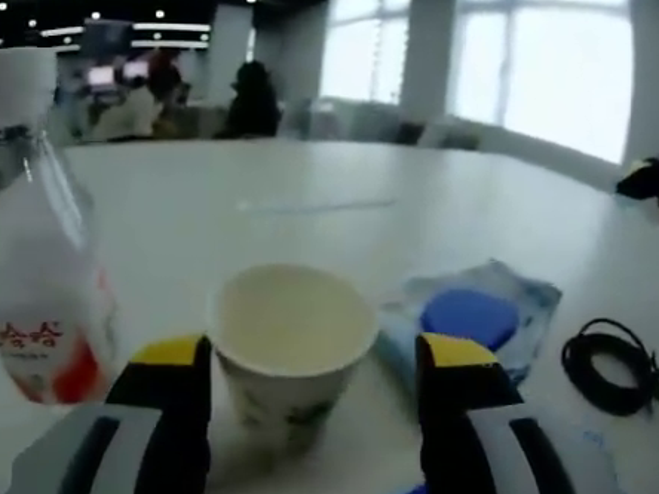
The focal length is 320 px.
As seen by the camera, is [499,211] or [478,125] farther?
[478,125]

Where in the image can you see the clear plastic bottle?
[33, 258]

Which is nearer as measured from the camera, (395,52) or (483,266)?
(483,266)

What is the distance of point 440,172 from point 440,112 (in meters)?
2.252

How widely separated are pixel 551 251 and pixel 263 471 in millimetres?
505

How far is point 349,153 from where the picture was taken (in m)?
0.948

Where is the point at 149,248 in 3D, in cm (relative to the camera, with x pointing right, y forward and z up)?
(-18.9, 29.4, -0.6)

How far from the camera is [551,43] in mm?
1590

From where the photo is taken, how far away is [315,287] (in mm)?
147

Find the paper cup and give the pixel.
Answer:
(293,347)

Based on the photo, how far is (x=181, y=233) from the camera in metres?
0.338

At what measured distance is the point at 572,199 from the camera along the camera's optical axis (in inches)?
34.18

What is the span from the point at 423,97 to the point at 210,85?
383.1 cm

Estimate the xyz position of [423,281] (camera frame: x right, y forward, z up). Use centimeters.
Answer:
(8.9, 28.9, -3.4)

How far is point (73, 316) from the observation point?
7.1cm

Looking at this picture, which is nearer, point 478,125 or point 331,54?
point 478,125

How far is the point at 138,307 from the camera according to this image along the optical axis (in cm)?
21.5

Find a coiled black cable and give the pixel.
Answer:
(609, 365)

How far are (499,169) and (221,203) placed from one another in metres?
1.127

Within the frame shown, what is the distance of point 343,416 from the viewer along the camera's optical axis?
0.167 meters
